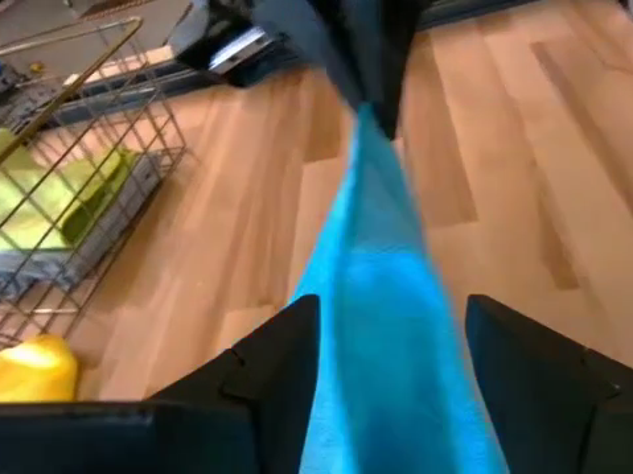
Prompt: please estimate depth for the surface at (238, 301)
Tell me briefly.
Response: 297 mm.

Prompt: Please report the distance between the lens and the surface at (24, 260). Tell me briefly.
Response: 338 mm or so.

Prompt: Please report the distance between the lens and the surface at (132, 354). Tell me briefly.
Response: About 298 mm from the camera.

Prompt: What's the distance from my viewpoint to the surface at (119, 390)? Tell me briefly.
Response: It's roughly 281 mm from the lens.

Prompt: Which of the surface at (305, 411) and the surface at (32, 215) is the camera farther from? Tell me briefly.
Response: the surface at (32, 215)

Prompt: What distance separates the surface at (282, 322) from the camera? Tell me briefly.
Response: I'd estimate 88 mm.

